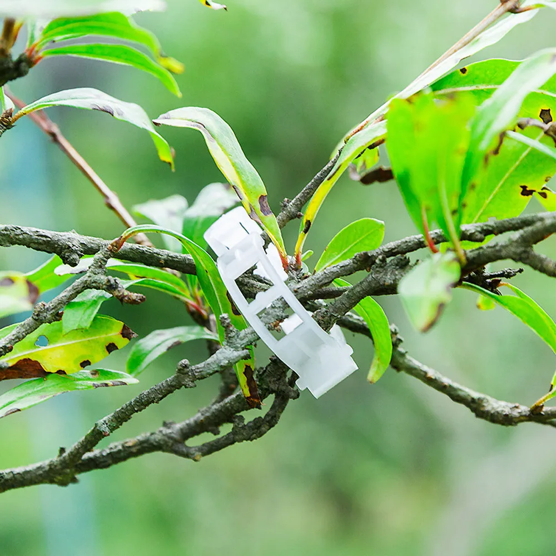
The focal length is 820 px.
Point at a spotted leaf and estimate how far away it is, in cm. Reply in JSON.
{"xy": [215, 303], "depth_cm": 14.2}
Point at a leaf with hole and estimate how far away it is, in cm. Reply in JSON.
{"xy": [231, 165], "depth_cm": 14.0}
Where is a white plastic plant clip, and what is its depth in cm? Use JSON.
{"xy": [299, 327], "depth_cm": 12.4}
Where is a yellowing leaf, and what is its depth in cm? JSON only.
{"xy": [105, 106], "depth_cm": 13.8}
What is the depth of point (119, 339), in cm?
14.7
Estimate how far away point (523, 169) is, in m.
0.133
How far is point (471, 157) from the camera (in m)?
0.115
